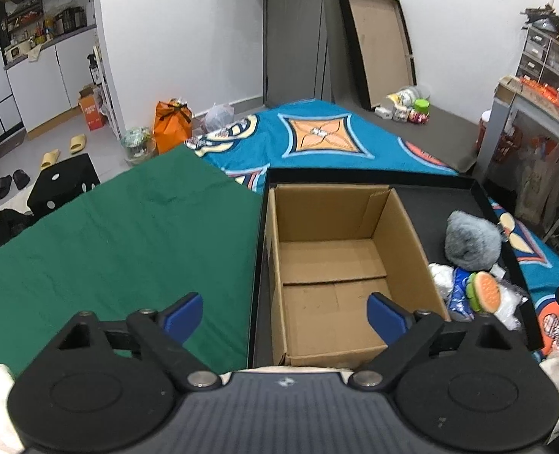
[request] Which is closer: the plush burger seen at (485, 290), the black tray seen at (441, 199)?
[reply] Pretty sure it's the plush burger.
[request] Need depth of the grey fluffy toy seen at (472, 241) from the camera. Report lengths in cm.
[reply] 31 centimetres, roughly.
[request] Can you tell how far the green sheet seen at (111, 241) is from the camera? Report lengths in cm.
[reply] 40 centimetres.
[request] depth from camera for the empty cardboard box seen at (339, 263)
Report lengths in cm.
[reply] Looks like 36 centimetres.
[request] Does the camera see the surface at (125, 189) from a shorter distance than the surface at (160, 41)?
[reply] Yep
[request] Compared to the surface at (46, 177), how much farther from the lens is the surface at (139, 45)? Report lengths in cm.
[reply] Roughly 14 centimetres farther from the camera.
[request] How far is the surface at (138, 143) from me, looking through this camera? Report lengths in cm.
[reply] 118 centimetres or so.
